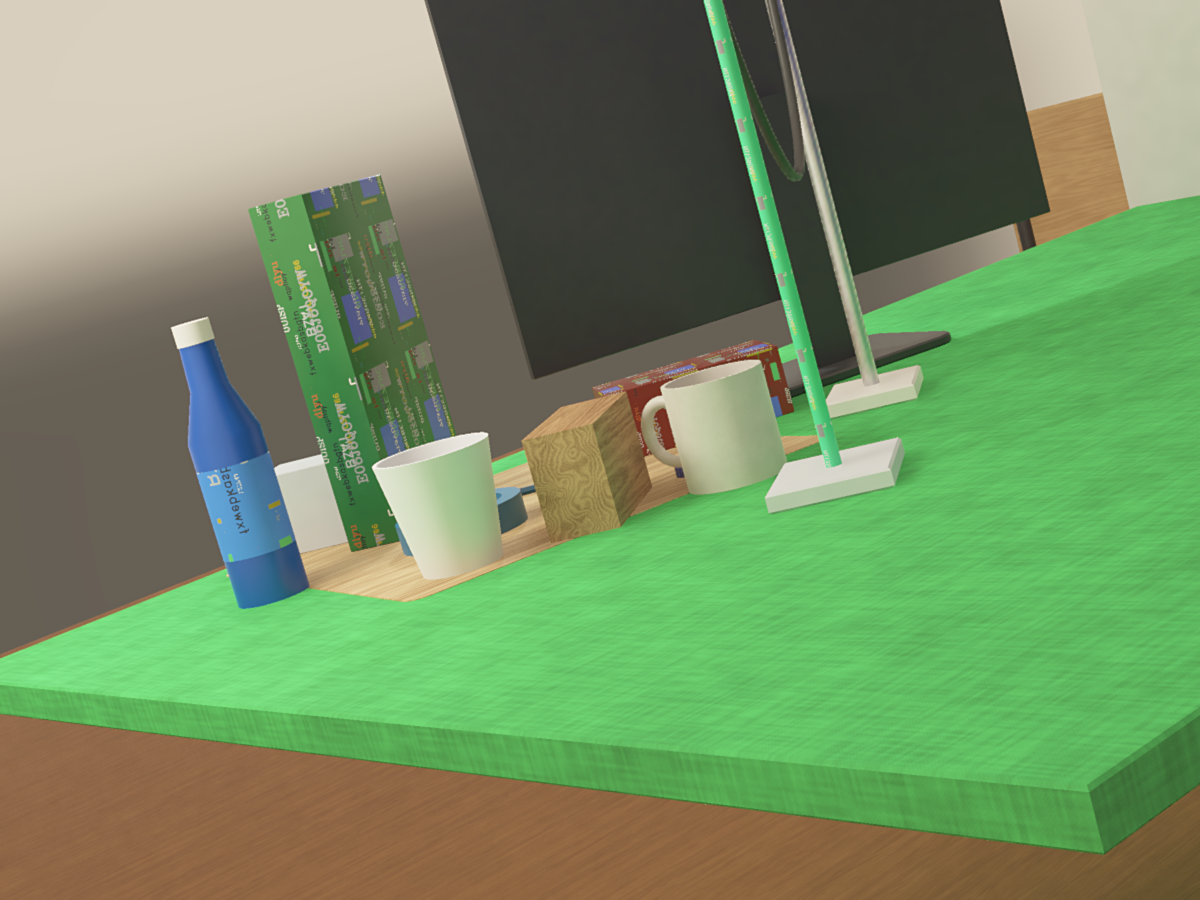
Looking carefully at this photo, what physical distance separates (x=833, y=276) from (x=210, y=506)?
698 mm

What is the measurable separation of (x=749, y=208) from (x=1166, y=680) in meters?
1.164

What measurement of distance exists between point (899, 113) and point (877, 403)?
44.4 cm

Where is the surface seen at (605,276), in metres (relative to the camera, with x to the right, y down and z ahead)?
(0.005, -0.166, 1.907)

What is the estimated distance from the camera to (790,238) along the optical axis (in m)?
1.954

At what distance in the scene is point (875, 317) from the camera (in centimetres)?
232.2

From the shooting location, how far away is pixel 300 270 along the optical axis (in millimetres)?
1679

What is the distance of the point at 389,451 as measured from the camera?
172.2cm

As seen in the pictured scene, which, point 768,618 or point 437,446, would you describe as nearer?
point 768,618

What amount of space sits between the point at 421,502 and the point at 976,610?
55.6 cm

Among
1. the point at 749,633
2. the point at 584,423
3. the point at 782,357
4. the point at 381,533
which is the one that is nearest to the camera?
the point at 749,633

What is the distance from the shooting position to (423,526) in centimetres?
149.0

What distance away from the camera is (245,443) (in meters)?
1.579

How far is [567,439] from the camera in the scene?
150.1 centimetres

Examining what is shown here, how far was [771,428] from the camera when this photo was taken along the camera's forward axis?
1544mm

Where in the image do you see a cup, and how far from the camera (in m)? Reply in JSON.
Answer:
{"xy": [445, 504], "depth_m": 1.482}

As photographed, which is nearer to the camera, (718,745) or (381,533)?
(718,745)

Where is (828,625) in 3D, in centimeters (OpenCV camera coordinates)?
(12.4, 9.5, 108.5)

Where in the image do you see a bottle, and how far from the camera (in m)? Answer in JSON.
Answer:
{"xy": [237, 478], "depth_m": 1.577}
